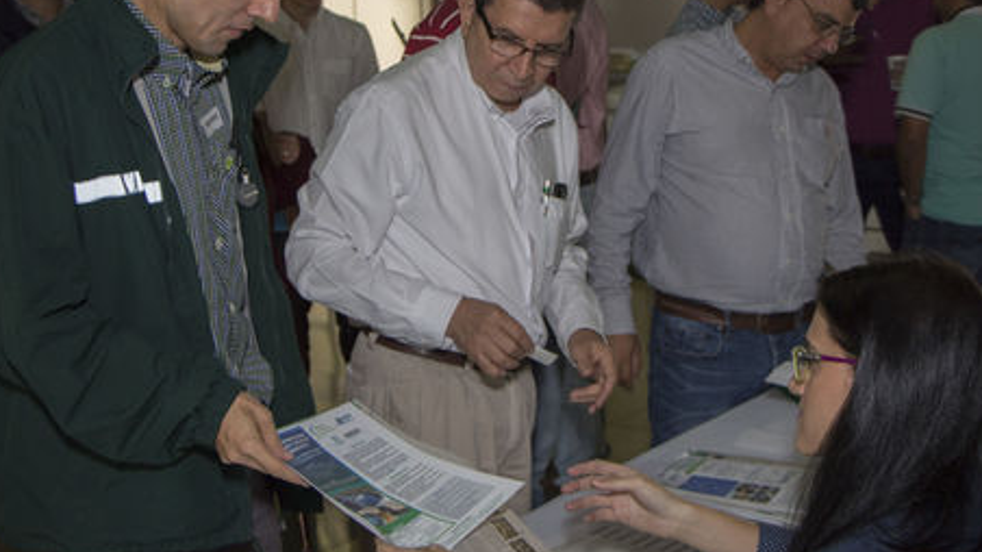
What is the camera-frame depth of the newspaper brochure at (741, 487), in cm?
220.1
